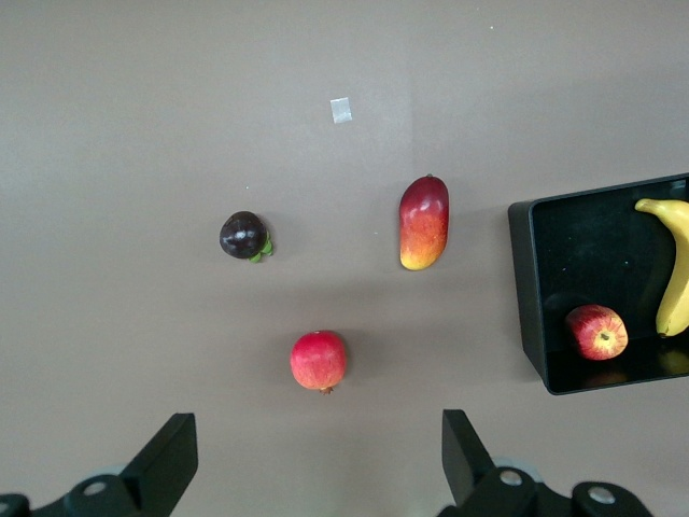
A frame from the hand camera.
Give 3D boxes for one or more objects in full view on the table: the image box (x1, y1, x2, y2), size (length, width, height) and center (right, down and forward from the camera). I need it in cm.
red pomegranate: [291, 331, 347, 394]; [7.2, 7.2, 6.8]; [-3.3, 13.1, 57.3] cm

